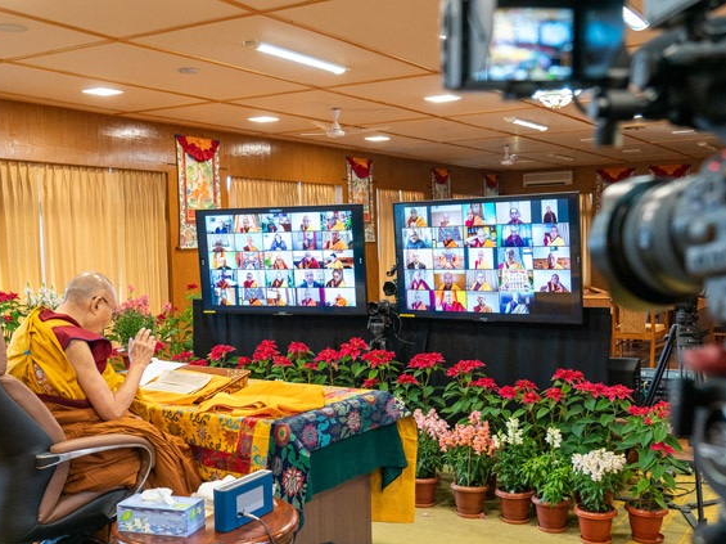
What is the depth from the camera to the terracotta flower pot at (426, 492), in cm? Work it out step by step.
Opposite edges: (426, 478), (426, 508)
Real span parallel to the image plane ≈ 15.0 cm
Span in pixels = 508 − 478 = 30 px
Focal length ≈ 840 px
Depth = focal length × real span / span in pixels = 840 × 15.0 / 30 = 420.0 cm
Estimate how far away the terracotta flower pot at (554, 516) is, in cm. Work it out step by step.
Opposite edges: (532, 501), (571, 501)
Real span parallel to the image plane ≈ 17.4 cm
Span in pixels = 571 − 532 = 39 px
Depth = focal length × real span / span in pixels = 840 × 17.4 / 39 = 374.8 cm
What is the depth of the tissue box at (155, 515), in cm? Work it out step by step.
Opposite edges: (116, 511), (205, 519)
Real span parallel to the image plane ≈ 25.1 cm
Span in pixels = √((205 − 116)² + (519 − 511)²) = 89 px
Depth = focal length × real span / span in pixels = 840 × 25.1 / 89 = 236.9 cm
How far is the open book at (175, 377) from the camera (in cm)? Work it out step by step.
Opposite edges: (143, 373), (208, 383)
Real span parallel to the image plane ≈ 27.6 cm
Span in pixels = √((208 − 143)² + (383 − 373)²) = 66 px
Depth = focal length × real span / span in pixels = 840 × 27.6 / 66 = 351.3 cm
